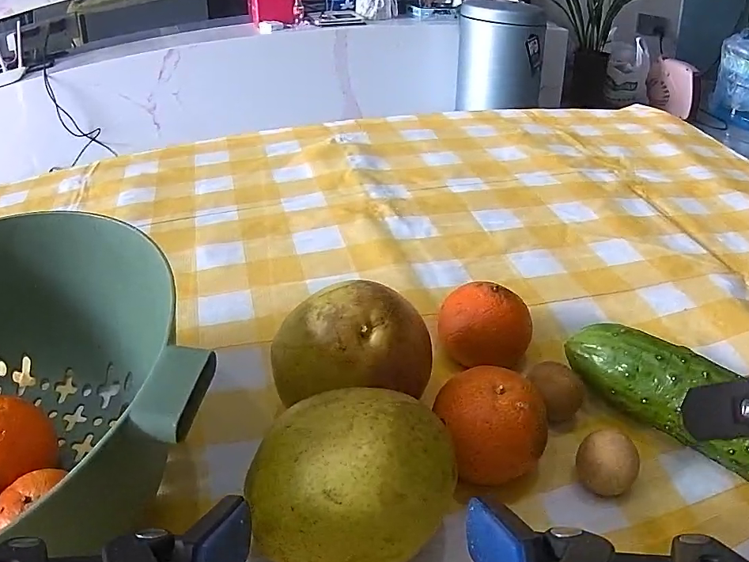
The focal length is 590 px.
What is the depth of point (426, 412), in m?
0.18
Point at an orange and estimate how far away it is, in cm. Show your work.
Location: (493, 411)
Endpoints: (473, 367), (516, 477)
Size in the image = sqrt((516 - 473)^2 + (477 - 367)^2) = 118 px
Physical size ≈ 4.5 cm
Distance from the camera = focal length * physical size / size in the image = 590 * 4.5 / 118 = 22.5 cm
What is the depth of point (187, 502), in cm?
22.3
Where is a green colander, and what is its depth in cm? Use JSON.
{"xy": [54, 311], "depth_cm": 26.1}
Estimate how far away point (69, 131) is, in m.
1.44
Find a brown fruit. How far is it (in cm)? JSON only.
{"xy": [559, 385], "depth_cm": 24.0}
